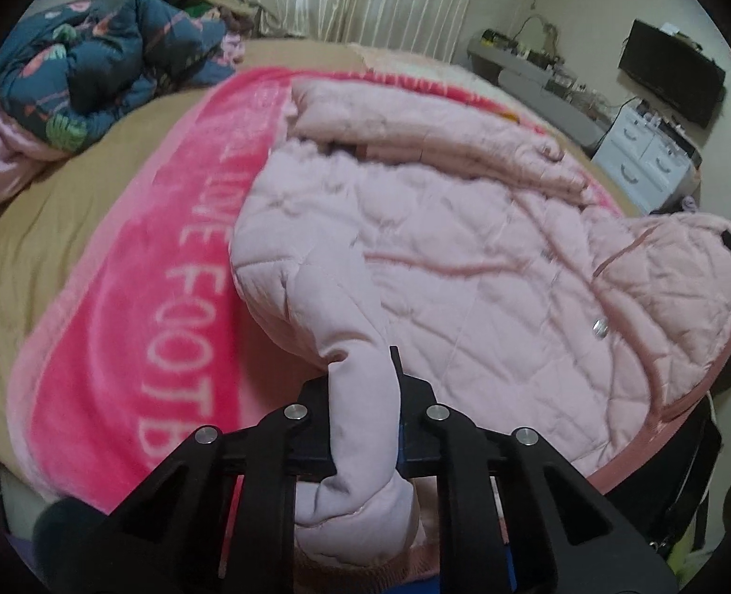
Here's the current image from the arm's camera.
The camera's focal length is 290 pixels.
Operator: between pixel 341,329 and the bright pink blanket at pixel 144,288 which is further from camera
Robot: The bright pink blanket at pixel 144,288.
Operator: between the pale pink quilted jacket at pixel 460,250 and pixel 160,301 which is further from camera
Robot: The pale pink quilted jacket at pixel 460,250.
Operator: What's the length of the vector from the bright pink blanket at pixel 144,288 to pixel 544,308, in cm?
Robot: 31.8 cm.
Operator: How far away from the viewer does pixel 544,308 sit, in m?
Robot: 0.204 m.
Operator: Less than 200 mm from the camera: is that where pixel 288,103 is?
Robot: No.
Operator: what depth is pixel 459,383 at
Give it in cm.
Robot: 15.2 cm.
